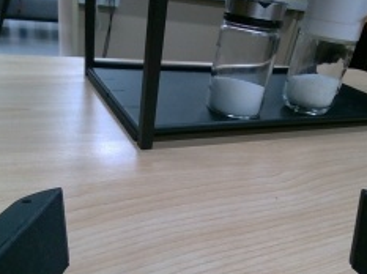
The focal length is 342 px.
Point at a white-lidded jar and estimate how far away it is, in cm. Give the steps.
Location: (326, 54)
Endpoints: (299, 33), (350, 59)
Apparent span = sqrt((350 - 299)^2 + (59 - 33)^2) = 57 px
Physical span ≈ 5.8 cm
Depth = focal length * physical span / apparent span = 342 * 5.8 / 57 = 34.8 cm
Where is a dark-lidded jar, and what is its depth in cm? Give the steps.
Location: (246, 60)
Endpoints: (216, 51), (273, 64)
Apparent span = sqrt((273 - 216)^2 + (64 - 51)^2) = 58 px
Physical span ≈ 5.5 cm
Depth = focal length * physical span / apparent span = 342 * 5.5 / 58 = 32.4 cm
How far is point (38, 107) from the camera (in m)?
0.32
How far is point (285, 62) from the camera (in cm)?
188.2
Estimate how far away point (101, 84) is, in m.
0.37
